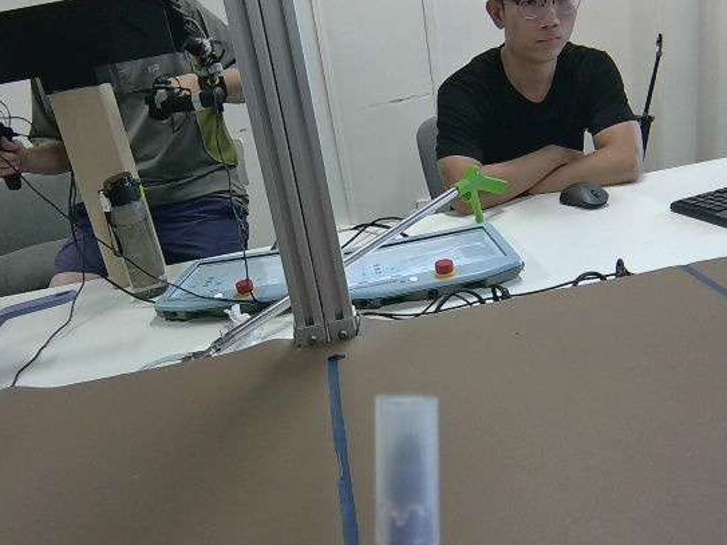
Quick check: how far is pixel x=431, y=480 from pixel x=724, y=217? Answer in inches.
42.9in
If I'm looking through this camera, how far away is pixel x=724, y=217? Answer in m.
1.041m
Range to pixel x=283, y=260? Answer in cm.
62.2cm
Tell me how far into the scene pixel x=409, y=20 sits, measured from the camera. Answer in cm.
246.9cm
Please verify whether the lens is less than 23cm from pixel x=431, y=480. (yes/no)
yes
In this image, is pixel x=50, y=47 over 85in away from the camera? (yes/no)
no
